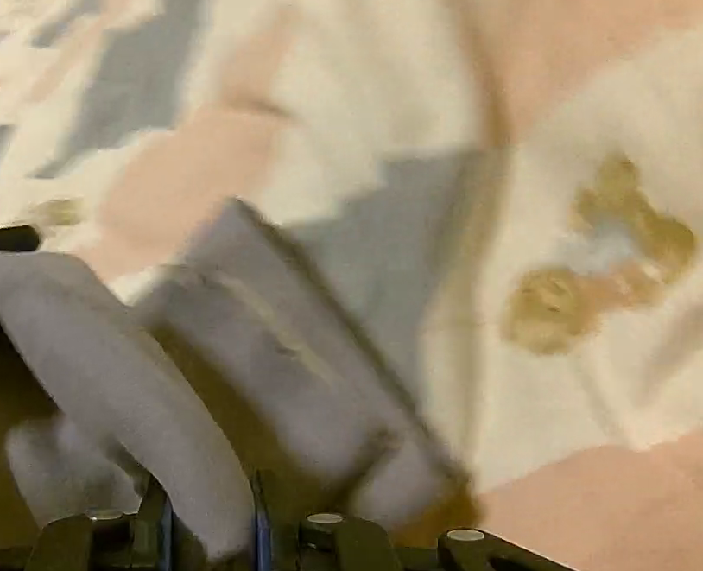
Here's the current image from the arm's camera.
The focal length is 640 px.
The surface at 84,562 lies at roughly 73 mm from the camera.
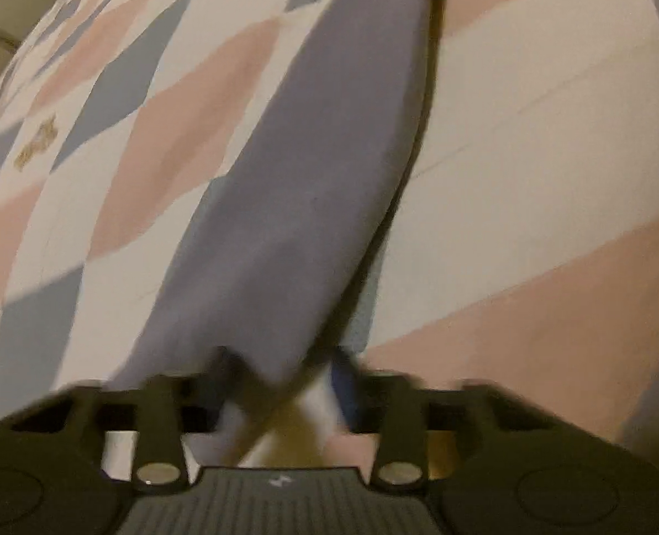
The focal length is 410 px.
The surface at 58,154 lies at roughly 326 mm from the camera.
